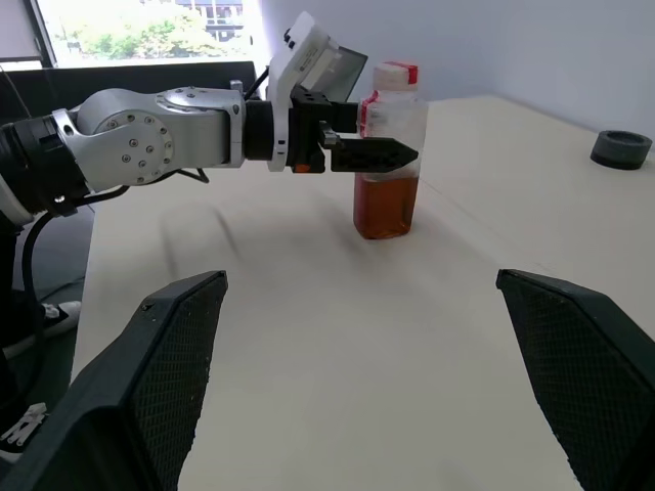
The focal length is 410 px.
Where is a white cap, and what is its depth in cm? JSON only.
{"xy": [392, 76], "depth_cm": 32.4}
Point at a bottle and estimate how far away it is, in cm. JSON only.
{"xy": [394, 113], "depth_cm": 33.6}
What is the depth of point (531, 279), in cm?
9.0
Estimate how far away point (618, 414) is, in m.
0.063
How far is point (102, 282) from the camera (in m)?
0.352
